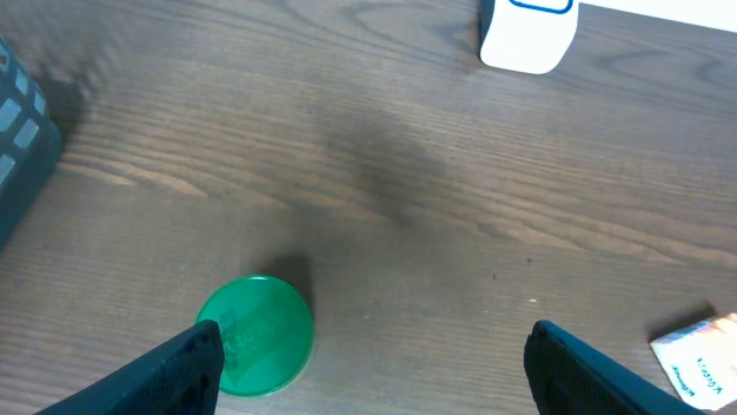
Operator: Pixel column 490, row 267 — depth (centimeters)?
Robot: 33.2
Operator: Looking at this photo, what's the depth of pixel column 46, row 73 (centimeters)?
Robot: 35.2
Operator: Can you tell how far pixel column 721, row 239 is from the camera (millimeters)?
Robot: 375
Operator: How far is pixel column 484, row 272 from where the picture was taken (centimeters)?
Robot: 32.9
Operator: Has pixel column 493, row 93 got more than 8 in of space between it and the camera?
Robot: yes
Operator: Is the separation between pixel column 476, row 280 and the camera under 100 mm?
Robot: no
